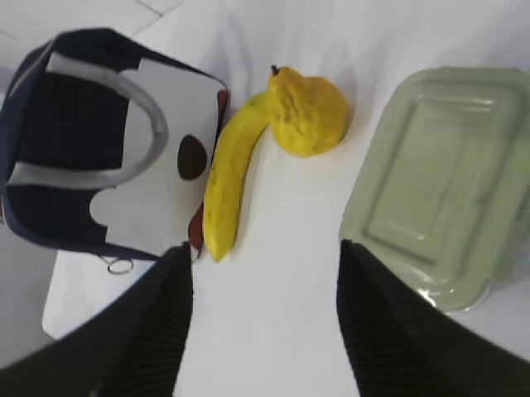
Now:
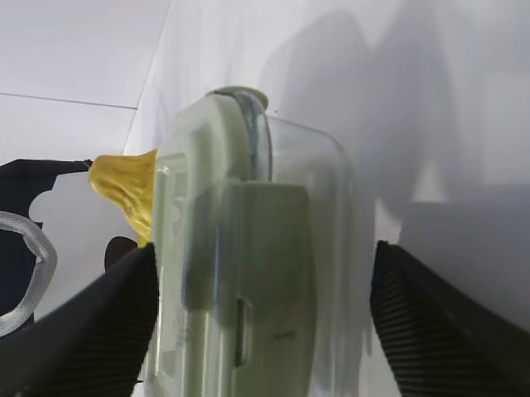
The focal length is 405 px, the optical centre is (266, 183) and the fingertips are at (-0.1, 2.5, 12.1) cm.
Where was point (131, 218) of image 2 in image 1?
[287, 125]
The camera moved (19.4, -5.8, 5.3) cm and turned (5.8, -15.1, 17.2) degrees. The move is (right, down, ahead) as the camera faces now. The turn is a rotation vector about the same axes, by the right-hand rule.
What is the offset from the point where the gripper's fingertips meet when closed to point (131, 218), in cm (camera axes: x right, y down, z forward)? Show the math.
In image 1: (287, 125)
Lens distortion: small
Without the rotation = (287, 125) rotated by (-5.8, 15.1, -17.2) degrees = (383, 144)
Shift in x = 383 − 131 = 252 px
Pixels from centre = 383 − 266 = 117 px
Depth = (focal length × move right − pixels from centre × move ahead) ÷ shift = (405 × 19.4 − 117 × 5.3) ÷ 252 = (7857 − 620.1) ÷ 252 = 7236.9 ÷ 252 = 28.7 cm
Right of the camera = (x − centre x) × depth ÷ focal length = (131 − 266) × 28.7 ÷ 405 = -9.6 cm
Down from the camera = (y − centre y) × depth ÷ focal length = (218 − 183) × 28.7 ÷ 405 = 2.5 cm
Offset = (right, down, depth) − fingertips = (-9.6, 2.5, 28.7) − (-0.1, 2.5, 12.1) = (-9.5, 0.0, 16.6) cm
Would closing now pinch that exact spot? no
